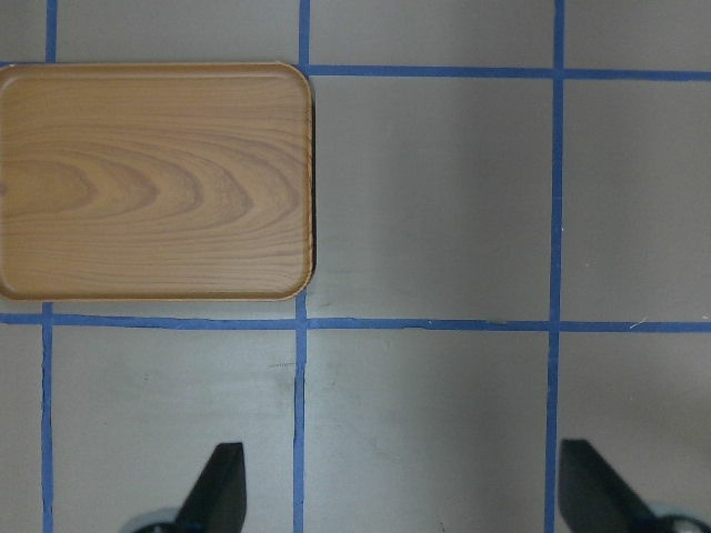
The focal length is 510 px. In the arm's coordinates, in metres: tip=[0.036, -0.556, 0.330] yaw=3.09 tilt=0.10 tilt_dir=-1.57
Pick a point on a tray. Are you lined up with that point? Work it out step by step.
Tray: pixel (157, 180)
Going straight down, the gripper lands at: (373, 325)
Offset right in the image ≈ -0.206 m
Offset up in the image ≈ 0.141 m
Image right, in the arm's axes = (cos(yaw), sin(yaw)) = (cos(3.09), sin(3.09)) = (-0.999, 0.052)
Image up, in the arm's axes = (-sin(yaw), cos(yaw)) = (-0.052, -0.999)
Move = offset right × image right + offset up × image up = -0.206 × (-0.999, 0.052) + 0.141 × (-0.052, -0.999) = (0.198, -0.152) m
Goal = tip + move = (0.036, -0.556) + (0.198, -0.152) = (0.234, -0.708) m
Distance to move = √(0.198² + (-0.152)²) = 0.250 m
Lined up (within 0.02 m)? 0.250 ≥ 0.02, so no
